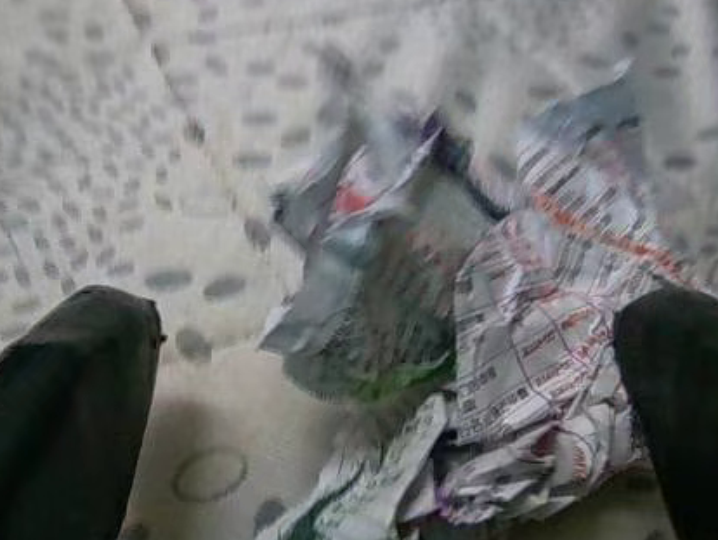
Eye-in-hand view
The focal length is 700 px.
The camera is separated from the crumpled wrapper near (x=474, y=348) by 10.3 cm.
Judging by eye, point (x=465, y=374) is 10.1 cm from the camera.
The z-distance from the camera to point (x=243, y=56) is 18.7 cm.
The camera's distance to point (x=2, y=332) comes out to 12.0 cm.
Seen from the camera, point (x=285, y=63) lies at a depth of 18.6 cm.
